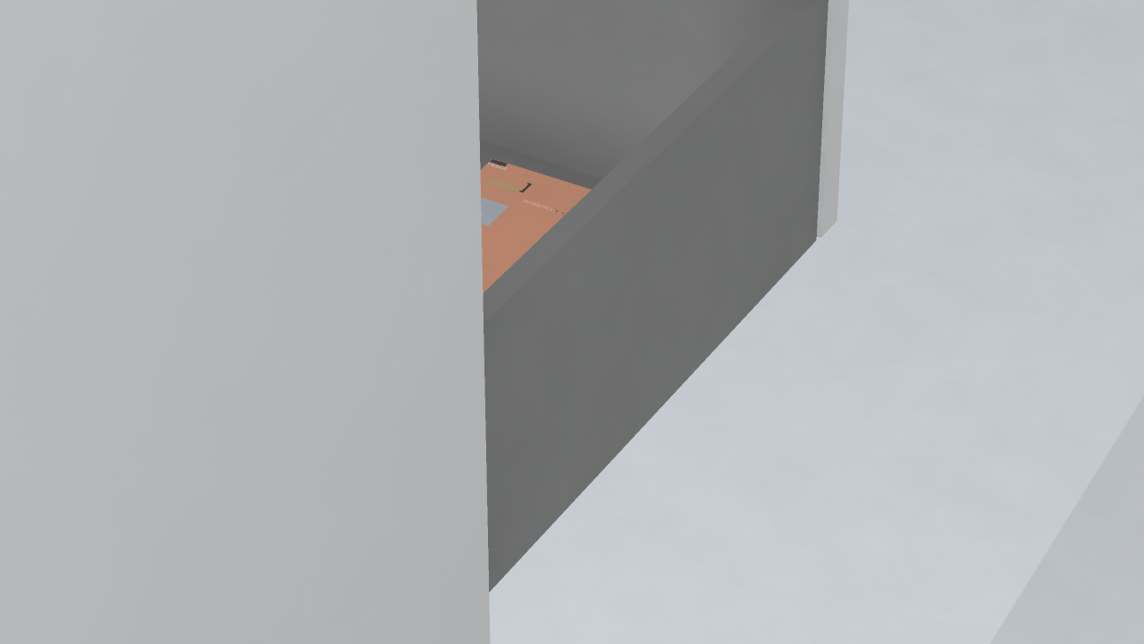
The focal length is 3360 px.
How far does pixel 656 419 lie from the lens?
3060mm

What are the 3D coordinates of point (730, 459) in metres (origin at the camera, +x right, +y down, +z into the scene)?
(0.142, 0.123, 3.012)

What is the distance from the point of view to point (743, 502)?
2.963 m

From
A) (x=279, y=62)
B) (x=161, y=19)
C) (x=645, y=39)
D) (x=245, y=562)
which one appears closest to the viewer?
(x=161, y=19)

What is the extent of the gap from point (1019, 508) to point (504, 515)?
1.974m

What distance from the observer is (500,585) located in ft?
9.421

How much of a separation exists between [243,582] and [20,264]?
0.158 meters

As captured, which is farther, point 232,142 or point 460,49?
point 460,49

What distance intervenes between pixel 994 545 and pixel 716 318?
1.822 meters

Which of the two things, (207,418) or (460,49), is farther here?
(460,49)

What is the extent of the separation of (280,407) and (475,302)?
0.097 meters

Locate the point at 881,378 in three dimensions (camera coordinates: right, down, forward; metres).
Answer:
(0.286, 0.052, 3.110)

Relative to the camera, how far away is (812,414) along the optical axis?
306.6cm

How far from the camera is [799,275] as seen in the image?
324.6 cm

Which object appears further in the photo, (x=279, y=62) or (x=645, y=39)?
(x=645, y=39)

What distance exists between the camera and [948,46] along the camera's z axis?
141.39 inches

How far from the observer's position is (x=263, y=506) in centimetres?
86.2

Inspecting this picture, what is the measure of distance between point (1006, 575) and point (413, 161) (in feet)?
6.764

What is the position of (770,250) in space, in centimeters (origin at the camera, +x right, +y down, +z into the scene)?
(6.8, -2.4, 115.6)

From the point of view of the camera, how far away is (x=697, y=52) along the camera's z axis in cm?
116.4

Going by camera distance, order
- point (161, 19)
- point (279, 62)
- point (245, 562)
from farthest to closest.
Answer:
point (245, 562)
point (279, 62)
point (161, 19)

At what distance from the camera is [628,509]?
2.955 meters

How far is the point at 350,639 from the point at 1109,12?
2825mm
